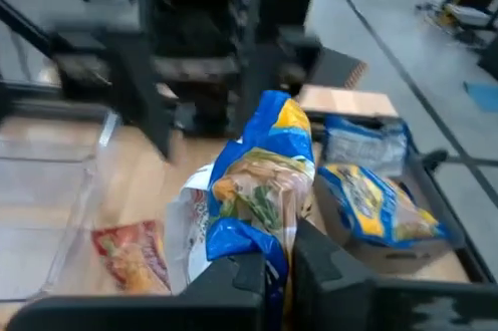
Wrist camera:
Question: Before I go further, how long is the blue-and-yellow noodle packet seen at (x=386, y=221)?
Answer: 14.3 cm or so.

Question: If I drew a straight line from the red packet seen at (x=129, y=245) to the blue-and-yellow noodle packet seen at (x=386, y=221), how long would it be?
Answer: About 29.4 cm.

